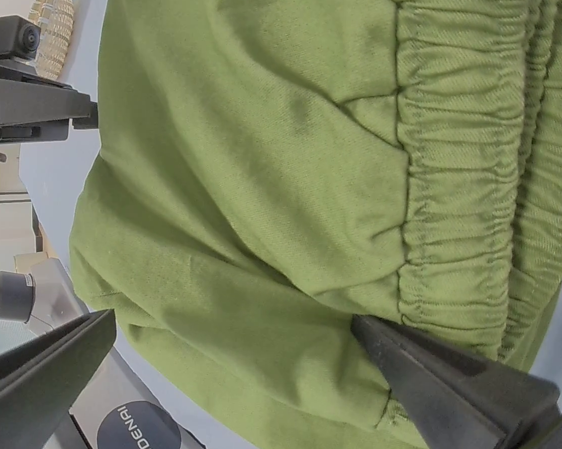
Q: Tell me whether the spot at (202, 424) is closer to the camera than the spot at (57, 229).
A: Yes.
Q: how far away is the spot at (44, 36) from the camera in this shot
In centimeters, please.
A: Roughly 23.2 centimeters.
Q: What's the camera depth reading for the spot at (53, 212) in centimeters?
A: Roughly 36.0 centimeters.
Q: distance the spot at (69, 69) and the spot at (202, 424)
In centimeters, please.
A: Roughly 52.0 centimeters.
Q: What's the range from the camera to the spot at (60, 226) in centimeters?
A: Roughly 33.5 centimeters.
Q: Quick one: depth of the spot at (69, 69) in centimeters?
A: Roughly 29.3 centimeters.
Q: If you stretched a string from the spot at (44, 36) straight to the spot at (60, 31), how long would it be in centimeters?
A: Roughly 3.6 centimeters.
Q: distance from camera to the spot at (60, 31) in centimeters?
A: Roughly 25.7 centimeters.
